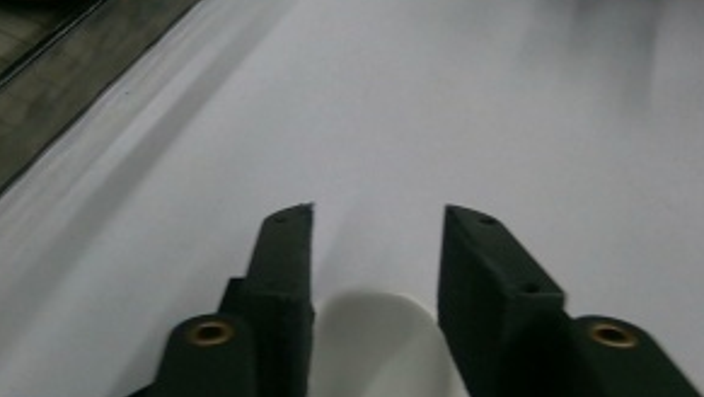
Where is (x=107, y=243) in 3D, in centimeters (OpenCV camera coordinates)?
(-6.7, 1.2, 14.0)

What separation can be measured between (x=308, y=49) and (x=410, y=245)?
88 millimetres

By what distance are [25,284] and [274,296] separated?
3.65 inches

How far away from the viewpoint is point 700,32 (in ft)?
0.845

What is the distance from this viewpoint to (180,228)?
5.79 inches

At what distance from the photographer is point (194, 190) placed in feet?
0.508

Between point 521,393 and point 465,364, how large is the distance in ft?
0.044

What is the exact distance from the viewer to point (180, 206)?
5.94 inches

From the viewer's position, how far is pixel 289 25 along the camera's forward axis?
20.5 cm

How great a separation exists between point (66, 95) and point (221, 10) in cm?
7.5

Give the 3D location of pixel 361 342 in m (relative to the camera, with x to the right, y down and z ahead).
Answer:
(0.002, 0.038, 0.139)

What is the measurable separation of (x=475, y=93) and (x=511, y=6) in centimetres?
6.5

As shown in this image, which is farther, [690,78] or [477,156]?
[690,78]

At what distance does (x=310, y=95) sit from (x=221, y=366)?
0.136 meters

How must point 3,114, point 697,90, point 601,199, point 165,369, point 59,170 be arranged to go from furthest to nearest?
point 697,90 > point 601,199 > point 59,170 > point 3,114 > point 165,369

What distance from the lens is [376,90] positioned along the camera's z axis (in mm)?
194

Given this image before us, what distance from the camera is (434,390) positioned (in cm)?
13.5

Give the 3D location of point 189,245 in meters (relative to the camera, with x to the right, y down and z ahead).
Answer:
(-0.045, 0.013, 0.145)

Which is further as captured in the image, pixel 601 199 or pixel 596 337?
pixel 601 199

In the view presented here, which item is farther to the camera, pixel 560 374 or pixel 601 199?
pixel 601 199

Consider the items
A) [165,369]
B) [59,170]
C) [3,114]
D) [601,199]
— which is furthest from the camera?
[601,199]

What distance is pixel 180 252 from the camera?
0.469 ft

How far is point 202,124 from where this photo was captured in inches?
6.67
